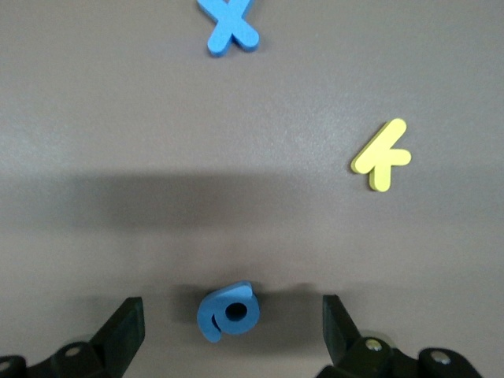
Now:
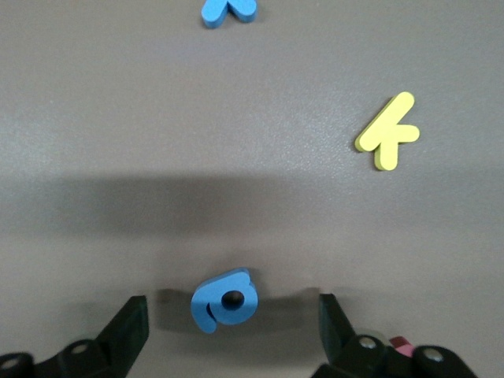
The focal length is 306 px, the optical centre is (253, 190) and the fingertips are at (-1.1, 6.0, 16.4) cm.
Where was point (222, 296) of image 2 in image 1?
[226, 307]
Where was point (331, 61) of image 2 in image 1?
[328, 88]
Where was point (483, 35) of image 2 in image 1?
[471, 65]
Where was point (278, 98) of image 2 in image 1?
[279, 123]
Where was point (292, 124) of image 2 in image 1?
[292, 147]
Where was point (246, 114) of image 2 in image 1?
[249, 137]
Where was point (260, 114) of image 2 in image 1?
[262, 137]
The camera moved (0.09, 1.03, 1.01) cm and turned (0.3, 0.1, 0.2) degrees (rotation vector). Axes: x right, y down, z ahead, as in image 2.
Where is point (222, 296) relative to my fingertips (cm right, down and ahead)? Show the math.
Match in image 1: (226, 307)
Lens distortion: small
Without the rotation = (226, 307) rotated by (-0.3, -0.1, -0.2) degrees = (226, 309)
Parallax in y = 309 - 296 = 13 px
Pixels from centre = 309 - 190 = 119 px
Depth = (focal length * move down - pixels from centre * move ahead) / parallax = (306 * 1.03 - 119 * 1.01) / 13 = (315.18 - 120.19) / 13 = 194.99 / 13 = 15.0 cm
Right of the camera = (x - centre x) * depth / focal length = (222 - 253) * 15.0 / 306 = -1.5 cm
Down from the camera = (y - centre y) * depth / focal length = (296 - 190) * 15.0 / 306 = 5.2 cm
From the fingertips = (right, down, depth) - fingertips = (-1.5, 5.2, 15.0) - (-1.1, 6.0, 16.4) = (-0.4, -0.8, -1.4) cm
Is that point where the fingertips would close? yes
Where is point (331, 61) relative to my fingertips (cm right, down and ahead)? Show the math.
Match in image 1: (328, 88)
Lens distortion: small
Without the rotation = (328, 88) rotated by (-0.3, -0.1, -0.2) degrees = (327, 90)
Parallax in y = 90 - 61 = 29 px
Pixels from centre = 90 - 190 = -100 px
Depth = (focal length * move down - pixels from centre * move ahead) / parallax = (306 * 1.03 - (-100) * 1.01) / 29 = (315.18 - (-101)) / 29 = 416.18 / 29 = 14.4 cm
Right of the camera = (x - centre x) * depth / focal length = (331 - 253) * 14.4 / 306 = 3.7 cm
Down from the camera = (y - centre y) * depth / focal length = (61 - 190) * 14.4 / 306 = -6.1 cm
From the fingertips = (right, down, depth) - fingertips = (3.7, -6.1, 14.4) - (-1.1, 6.0, 16.4) = (4.8, -12.1, -2.0) cm
Is that point where the fingertips would close? no
